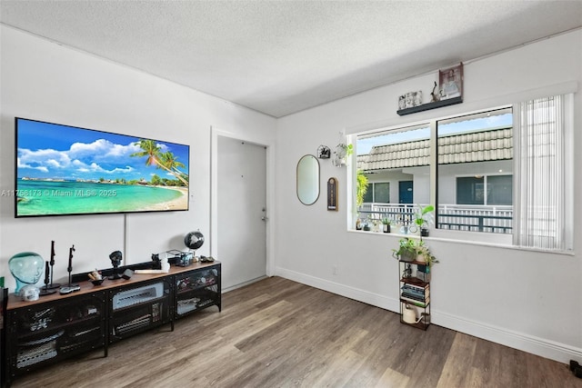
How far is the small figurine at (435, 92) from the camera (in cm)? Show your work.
Edge pixels: (434, 80), (434, 102)
Physical size ~ 22.1 cm
Size in the image = 102 - 80 = 22 px
Focal length ~ 250 px
Distance = focal length * physical size / size in the image = 250 * 22.1 / 22 = 251.1 cm
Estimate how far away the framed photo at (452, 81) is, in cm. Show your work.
Edge pixels: (462, 63), (439, 100)
Physical size ~ 42.9 cm
Size in the image = sqrt((462 - 439)**2 + (100 - 63)**2) = 44 px
Distance = focal length * physical size / size in the image = 250 * 42.9 / 44 = 243.8 cm
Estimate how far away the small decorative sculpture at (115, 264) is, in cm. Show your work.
Edge pixels: (115, 250), (117, 278)
Physical size ~ 25.6 cm
Size in the image = sqrt((117 - 115)**2 + (278 - 250)**2) = 28 px
Distance = focal length * physical size / size in the image = 250 * 25.6 / 28 = 228.6 cm
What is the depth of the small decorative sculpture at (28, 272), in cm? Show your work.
Edge pixels: (18, 252), (18, 293)
Physical size ~ 30.8 cm
Size in the image = 293 - 252 = 41 px
Distance = focal length * physical size / size in the image = 250 * 30.8 / 41 = 187.8 cm
